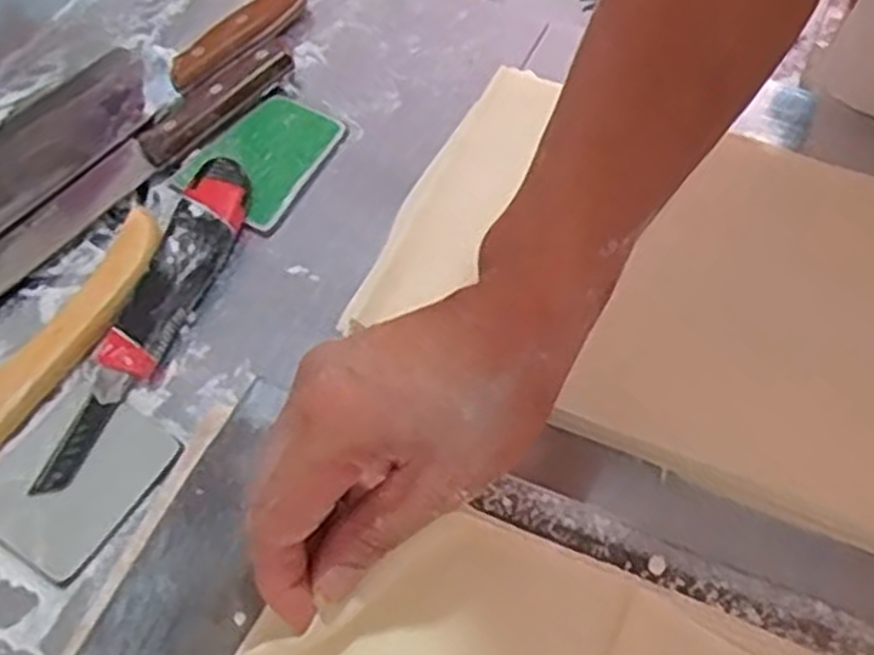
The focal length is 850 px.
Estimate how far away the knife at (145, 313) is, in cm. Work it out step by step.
Opposite edges: (238, 163), (57, 494)
Actual size across the view: about 21.2 cm
Size in the image = sqrt((238 - 57)^2 + (494 - 163)^2) = 377 px
Distance from the camera = focal length * actual size / size in the image = 850 * 21.2 / 377 = 47.8 cm
